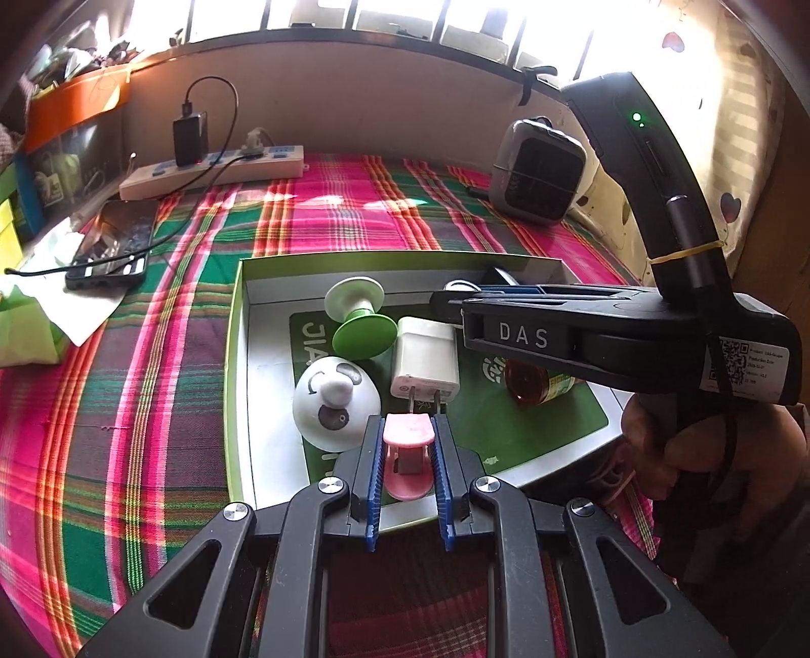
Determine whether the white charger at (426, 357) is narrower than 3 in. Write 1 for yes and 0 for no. 1
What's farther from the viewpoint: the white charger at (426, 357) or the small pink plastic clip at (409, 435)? white charger
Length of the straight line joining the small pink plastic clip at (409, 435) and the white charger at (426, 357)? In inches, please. 2.1
